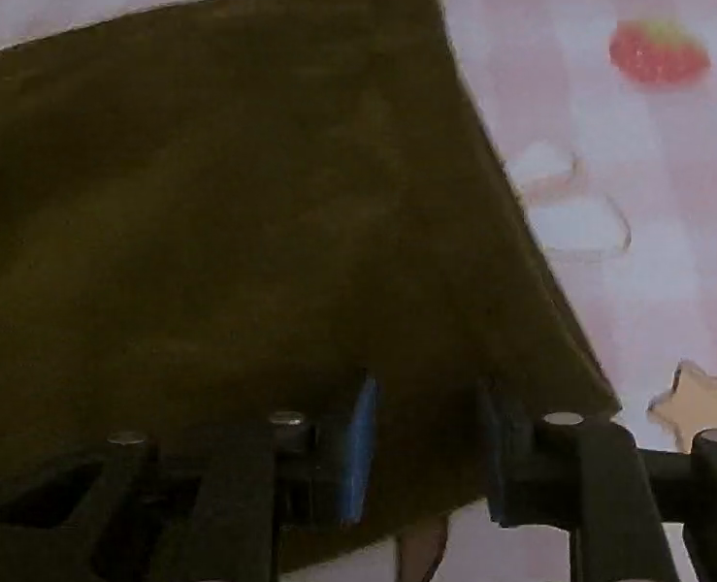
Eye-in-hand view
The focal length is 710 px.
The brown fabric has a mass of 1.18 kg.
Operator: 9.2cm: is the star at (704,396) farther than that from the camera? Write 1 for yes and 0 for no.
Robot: 1
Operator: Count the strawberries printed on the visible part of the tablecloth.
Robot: There is one strawberry.
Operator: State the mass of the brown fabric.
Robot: The brown fabric has a mass of 1.18 kg.
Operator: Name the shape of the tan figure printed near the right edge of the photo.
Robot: It is shaped like a star.
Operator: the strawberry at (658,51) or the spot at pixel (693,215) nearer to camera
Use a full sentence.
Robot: In the comparison between the strawberry at (658,51) and the spot at pixel (693,215), the closer to the camera is the spot at pixel (693,215).
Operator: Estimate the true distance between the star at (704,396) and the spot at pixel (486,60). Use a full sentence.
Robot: The segment joining the star at (704,396) and the spot at pixel (486,60) has a length of 14.0cm.
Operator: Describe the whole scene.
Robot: A dark brown piece of fabric lies on a pink and white checked surface decorated with printed pictures. The two black jaws of a gripper, with blue on an inner face, reach in from the bottom of the photo over the fabric.
